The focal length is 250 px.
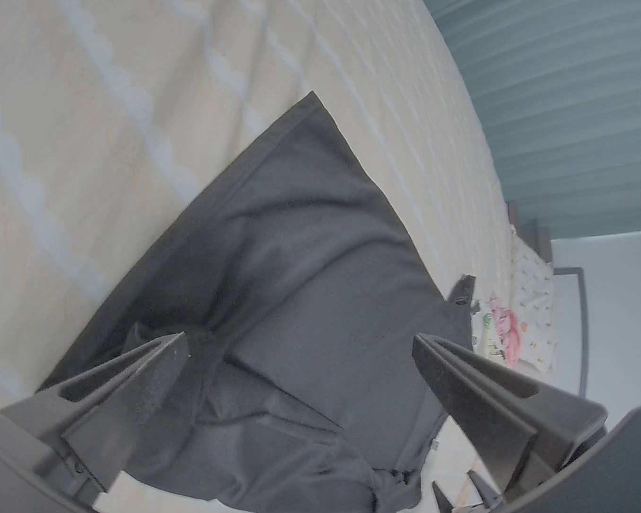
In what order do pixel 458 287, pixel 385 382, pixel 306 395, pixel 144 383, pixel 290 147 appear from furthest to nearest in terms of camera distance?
pixel 458 287, pixel 385 382, pixel 306 395, pixel 290 147, pixel 144 383

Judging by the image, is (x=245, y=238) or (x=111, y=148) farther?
(x=245, y=238)

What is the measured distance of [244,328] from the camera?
155mm

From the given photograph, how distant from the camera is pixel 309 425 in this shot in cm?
19.7

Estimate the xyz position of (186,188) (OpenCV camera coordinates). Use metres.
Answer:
(-0.081, -0.040, 0.133)

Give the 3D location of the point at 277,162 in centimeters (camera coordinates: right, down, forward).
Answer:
(-3.0, -6.7, 16.7)

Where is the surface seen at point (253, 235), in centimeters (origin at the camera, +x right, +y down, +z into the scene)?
(-4.4, -1.4, 15.8)

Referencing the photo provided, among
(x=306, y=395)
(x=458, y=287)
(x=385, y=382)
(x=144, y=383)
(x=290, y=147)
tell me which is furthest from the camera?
(x=458, y=287)

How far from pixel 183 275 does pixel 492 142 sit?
172.1 centimetres

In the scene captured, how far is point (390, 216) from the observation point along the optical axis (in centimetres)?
27.4

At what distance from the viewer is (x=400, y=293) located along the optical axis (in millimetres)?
297

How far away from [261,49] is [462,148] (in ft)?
2.022

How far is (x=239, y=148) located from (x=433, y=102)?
50.5 cm

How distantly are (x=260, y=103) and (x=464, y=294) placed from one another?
47.6 cm

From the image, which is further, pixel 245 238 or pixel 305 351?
pixel 305 351

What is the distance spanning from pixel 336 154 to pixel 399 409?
330 mm

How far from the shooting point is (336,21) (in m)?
0.236

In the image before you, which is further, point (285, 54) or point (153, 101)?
point (285, 54)

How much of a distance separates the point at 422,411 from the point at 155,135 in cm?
49.2

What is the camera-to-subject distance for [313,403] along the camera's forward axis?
0.200m

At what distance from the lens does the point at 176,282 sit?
12.6 centimetres

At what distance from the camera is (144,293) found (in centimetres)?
11.4

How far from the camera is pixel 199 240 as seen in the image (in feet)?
0.441
